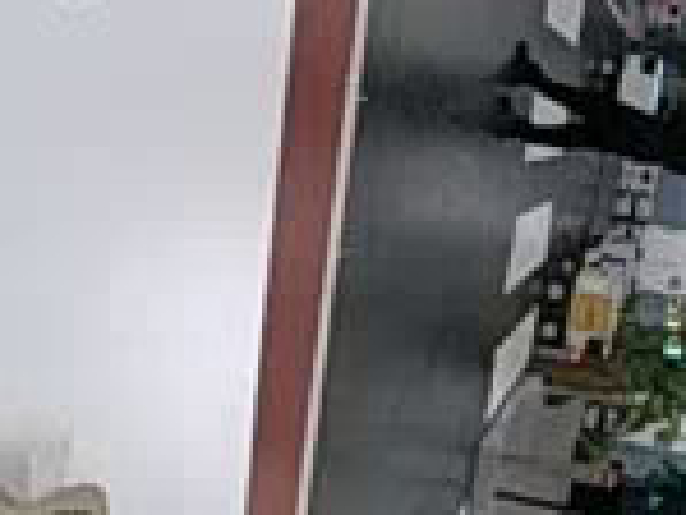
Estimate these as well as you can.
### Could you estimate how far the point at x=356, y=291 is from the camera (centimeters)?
About 366.0 centimeters.

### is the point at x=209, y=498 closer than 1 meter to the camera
yes

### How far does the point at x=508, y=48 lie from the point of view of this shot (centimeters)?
Around 553.6 centimeters.

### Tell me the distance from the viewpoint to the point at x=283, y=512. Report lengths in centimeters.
About 325.7 centimeters from the camera.

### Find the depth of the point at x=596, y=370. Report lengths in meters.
The depth is 9.042 meters.

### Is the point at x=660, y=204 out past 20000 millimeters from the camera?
no

